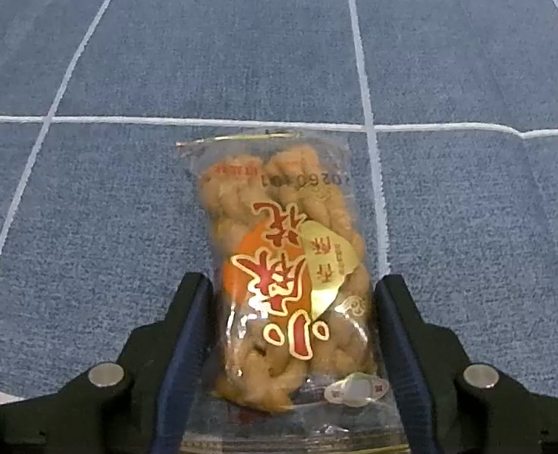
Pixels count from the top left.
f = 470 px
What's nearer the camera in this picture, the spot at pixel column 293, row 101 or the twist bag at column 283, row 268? twist bag at column 283, row 268
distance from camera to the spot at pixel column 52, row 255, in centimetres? 13.7
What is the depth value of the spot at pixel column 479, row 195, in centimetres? 14.6
